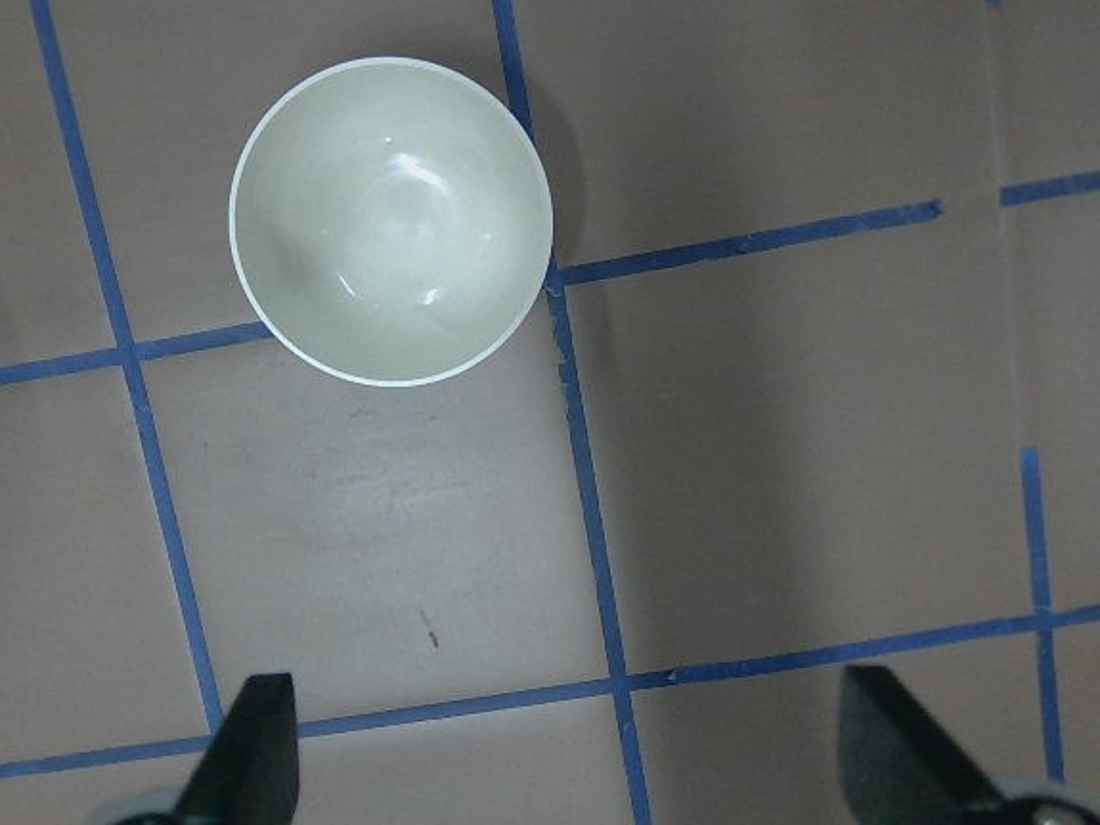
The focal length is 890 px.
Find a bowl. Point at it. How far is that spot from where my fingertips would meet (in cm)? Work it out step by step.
Where the fingertips would meet: at (561, 687), depth: about 16.0 cm
Bowl: at (393, 201), depth: about 47.1 cm
Forward = object depth - fingertip depth = 47.1 - 16.0 = 31.1 cm
Right of the fingertips: about -6.5 cm
Down from the fingertips: about -14.6 cm
Distance = sqrt(forward^2 + right^2 + down^2) = sqrt(31.1^2 + (-6.5)^2 + (-14.6)^2) = 35.0 cm
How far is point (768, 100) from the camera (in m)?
0.46
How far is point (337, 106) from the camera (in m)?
0.43
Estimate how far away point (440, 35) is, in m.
0.46
